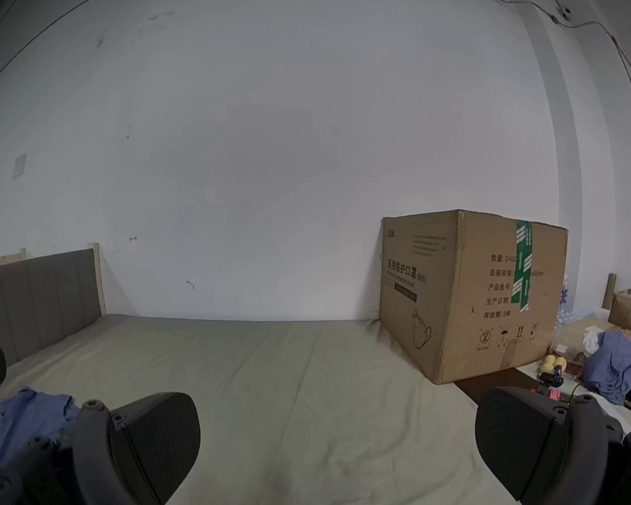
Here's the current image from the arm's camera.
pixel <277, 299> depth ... 117 cm
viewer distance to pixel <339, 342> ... 93 cm
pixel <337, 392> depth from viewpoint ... 60 cm
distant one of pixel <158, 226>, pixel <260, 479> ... Pixel <158, 226>
